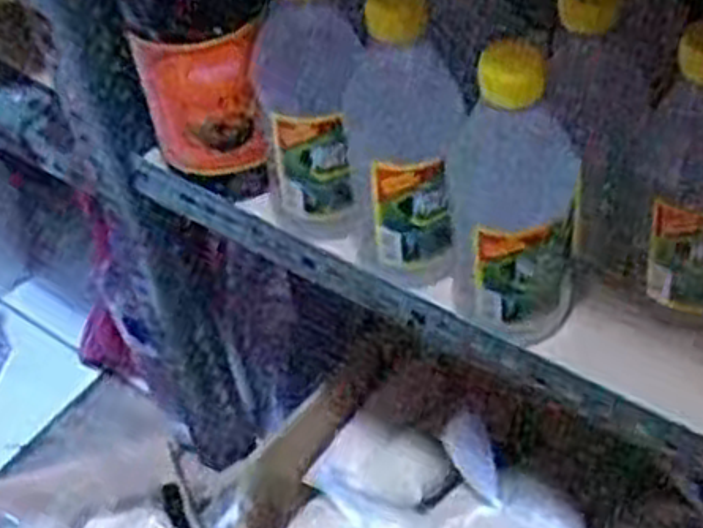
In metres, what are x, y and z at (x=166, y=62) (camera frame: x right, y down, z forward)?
(-0.100, -0.110, 0.639)

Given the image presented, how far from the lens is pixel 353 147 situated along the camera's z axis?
24.55 inches

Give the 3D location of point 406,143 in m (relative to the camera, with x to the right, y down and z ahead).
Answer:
(0.029, -0.062, 0.600)

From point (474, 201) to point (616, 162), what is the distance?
7.8 centimetres

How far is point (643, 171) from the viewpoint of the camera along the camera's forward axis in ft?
1.854

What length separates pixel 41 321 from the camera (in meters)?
1.187

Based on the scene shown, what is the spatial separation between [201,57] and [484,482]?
1.102ft

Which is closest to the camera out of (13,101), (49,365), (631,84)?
(631,84)

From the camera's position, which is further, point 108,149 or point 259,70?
point 108,149

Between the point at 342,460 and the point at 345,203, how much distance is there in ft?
0.871

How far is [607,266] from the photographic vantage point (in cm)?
60.6

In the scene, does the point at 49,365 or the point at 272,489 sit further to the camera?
the point at 49,365

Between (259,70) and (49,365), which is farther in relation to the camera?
(49,365)

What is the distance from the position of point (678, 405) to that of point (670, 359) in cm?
3.3

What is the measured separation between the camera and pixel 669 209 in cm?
56.0

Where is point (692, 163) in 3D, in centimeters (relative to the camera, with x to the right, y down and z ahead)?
(16.3, -4.8, 55.0)

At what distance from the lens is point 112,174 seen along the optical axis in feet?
2.489

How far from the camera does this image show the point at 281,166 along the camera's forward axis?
645 mm

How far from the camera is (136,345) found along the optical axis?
3.104ft

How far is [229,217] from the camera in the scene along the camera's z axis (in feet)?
2.308

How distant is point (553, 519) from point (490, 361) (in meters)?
0.201

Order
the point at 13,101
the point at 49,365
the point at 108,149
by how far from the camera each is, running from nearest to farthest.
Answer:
1. the point at 108,149
2. the point at 13,101
3. the point at 49,365

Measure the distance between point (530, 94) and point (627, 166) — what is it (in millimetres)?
88
